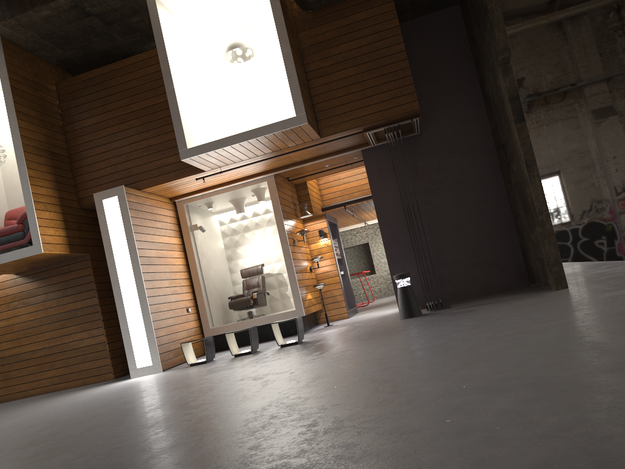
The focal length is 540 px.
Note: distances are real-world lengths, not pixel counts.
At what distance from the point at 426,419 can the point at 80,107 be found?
356 inches

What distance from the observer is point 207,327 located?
10.3m

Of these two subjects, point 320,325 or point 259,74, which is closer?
point 259,74

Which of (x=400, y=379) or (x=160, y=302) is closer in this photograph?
(x=400, y=379)

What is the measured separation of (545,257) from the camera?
7.45m

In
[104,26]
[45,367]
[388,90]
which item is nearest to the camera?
[388,90]

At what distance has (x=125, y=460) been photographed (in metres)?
3.08

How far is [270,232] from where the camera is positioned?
1179 cm

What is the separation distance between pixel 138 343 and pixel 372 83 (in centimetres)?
554

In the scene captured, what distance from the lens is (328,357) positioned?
5679 mm

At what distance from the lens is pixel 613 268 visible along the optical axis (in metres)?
8.86

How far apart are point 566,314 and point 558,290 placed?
2.49m

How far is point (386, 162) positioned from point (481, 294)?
2887mm

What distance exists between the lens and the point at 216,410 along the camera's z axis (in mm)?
4058

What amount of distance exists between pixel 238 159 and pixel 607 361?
6.88m

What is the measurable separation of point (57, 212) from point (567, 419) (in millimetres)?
8681

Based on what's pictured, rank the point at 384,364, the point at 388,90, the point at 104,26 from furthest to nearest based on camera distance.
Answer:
the point at 104,26 → the point at 388,90 → the point at 384,364

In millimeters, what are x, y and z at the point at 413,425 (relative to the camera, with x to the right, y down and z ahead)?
(464, 752, 2483)

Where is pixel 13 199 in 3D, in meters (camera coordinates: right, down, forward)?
(-5.44, -1.13, 9.83)

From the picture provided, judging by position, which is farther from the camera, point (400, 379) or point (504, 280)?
point (504, 280)

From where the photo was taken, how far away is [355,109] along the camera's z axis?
8479 millimetres

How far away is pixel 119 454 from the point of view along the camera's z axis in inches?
129

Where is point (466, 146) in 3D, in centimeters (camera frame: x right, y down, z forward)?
(270, -201, 947)
